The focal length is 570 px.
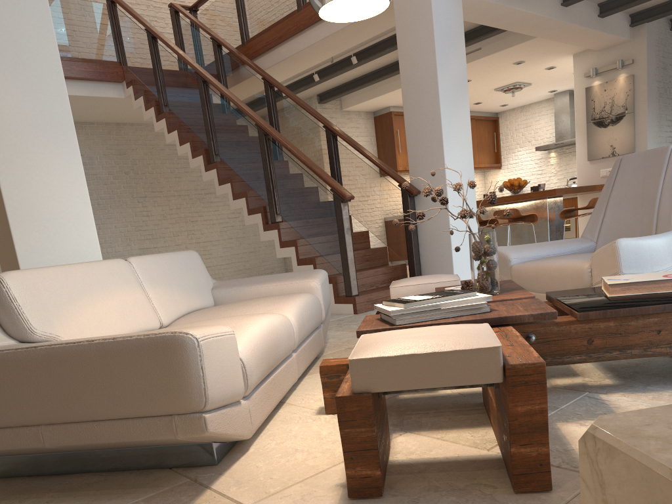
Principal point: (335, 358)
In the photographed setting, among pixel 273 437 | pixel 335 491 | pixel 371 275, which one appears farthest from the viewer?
pixel 371 275

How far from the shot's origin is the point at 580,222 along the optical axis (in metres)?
8.70

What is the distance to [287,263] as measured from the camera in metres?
11.3

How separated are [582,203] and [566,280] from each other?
6.25 m

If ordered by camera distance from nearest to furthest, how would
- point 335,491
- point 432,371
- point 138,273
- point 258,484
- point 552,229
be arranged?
1. point 432,371
2. point 335,491
3. point 258,484
4. point 138,273
5. point 552,229

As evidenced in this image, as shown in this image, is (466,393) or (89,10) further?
(89,10)

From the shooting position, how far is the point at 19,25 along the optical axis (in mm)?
2999

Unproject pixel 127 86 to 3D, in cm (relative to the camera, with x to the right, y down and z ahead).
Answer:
(-275, -359, 756)

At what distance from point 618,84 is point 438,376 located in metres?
8.23

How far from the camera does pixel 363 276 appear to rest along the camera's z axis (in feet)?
18.3

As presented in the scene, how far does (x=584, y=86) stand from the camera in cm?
821

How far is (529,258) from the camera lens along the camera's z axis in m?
3.65

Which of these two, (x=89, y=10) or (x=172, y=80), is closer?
(x=172, y=80)

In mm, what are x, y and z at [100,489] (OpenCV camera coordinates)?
(-796, 441, 1931)

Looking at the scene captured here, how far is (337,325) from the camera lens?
4.75m

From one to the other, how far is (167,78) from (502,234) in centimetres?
456

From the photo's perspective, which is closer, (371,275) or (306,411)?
(306,411)

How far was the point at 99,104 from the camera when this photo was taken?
786cm

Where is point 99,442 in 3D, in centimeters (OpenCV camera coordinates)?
(-73, 26, 177)

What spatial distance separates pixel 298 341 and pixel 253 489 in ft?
3.89

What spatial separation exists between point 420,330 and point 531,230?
19.7 feet

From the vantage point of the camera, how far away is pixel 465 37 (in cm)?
740

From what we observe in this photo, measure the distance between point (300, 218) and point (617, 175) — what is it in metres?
2.90
